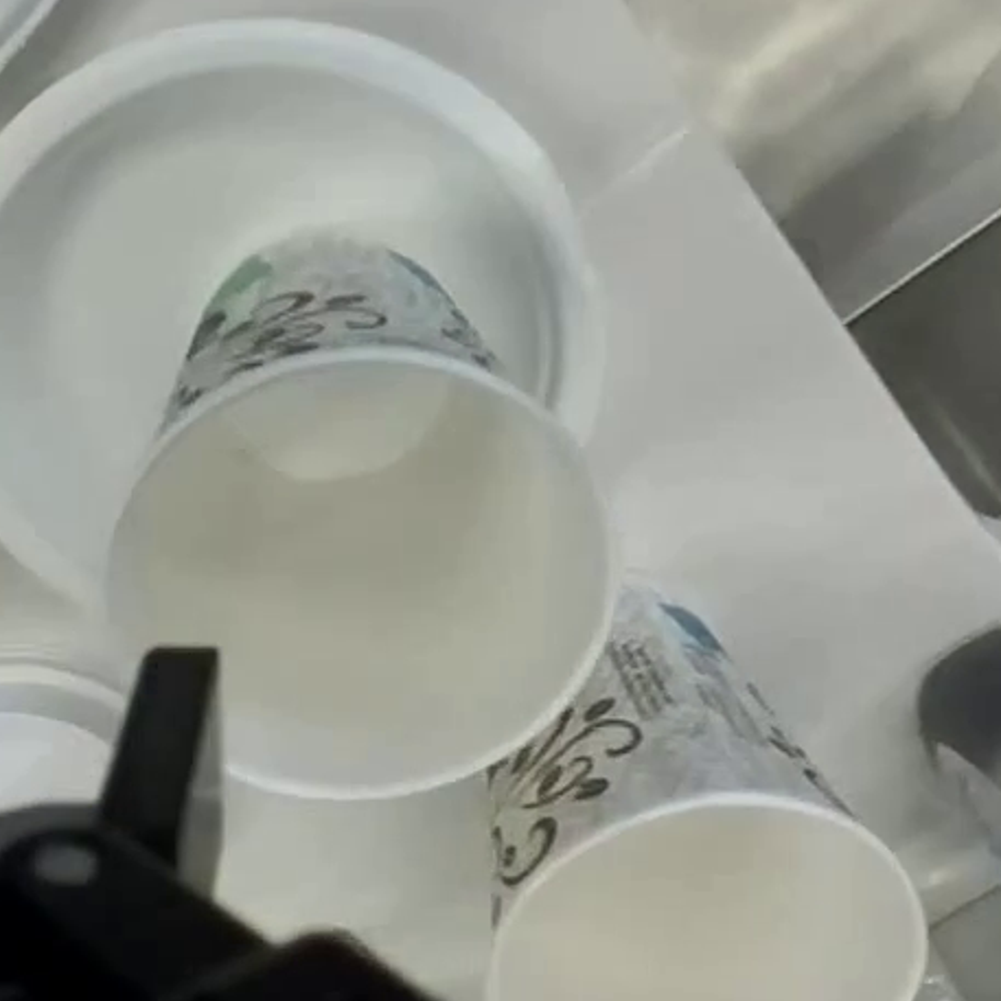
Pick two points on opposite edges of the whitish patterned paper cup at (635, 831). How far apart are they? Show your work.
True size ≈ 7.5 cm
Edge pixels: (493, 831), (868, 831)
Apparent size = 868 - 493 = 375 px
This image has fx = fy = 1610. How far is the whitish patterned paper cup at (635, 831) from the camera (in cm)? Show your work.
Depth = focal length × true size / apparent size = 1610 × 7.5 / 375 = 32.2 cm
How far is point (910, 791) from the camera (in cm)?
44.8
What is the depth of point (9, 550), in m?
0.39
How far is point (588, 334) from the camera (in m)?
0.37
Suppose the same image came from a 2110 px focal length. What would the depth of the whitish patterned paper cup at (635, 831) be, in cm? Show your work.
Depth = focal length × true size / apparent size = 2110 × 7.5 / 375 = 42.2 cm
